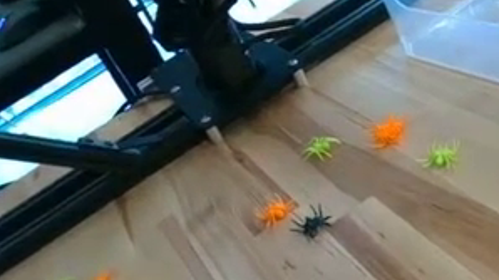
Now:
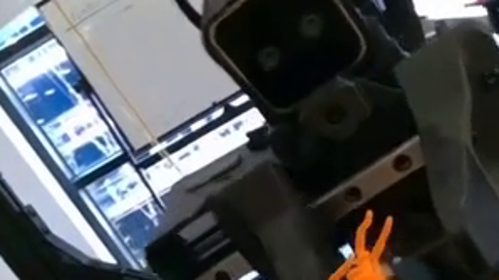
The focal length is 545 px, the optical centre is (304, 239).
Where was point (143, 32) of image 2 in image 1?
out of view
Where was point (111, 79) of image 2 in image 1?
out of view
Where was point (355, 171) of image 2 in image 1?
moved
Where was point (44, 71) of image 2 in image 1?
out of view
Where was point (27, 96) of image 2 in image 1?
out of view
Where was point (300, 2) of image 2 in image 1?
out of view
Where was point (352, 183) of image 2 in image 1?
out of view
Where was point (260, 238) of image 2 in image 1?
moved
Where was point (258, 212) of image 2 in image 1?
moved
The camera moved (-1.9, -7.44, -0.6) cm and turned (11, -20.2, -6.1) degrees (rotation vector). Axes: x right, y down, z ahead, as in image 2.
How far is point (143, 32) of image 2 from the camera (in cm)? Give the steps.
Match in image 1: out of view, so can't triangulate
Estimated depth: about 285.6 cm
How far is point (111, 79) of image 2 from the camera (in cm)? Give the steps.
Match in image 1: out of view, so can't triangulate
Estimated depth: about 293.2 cm
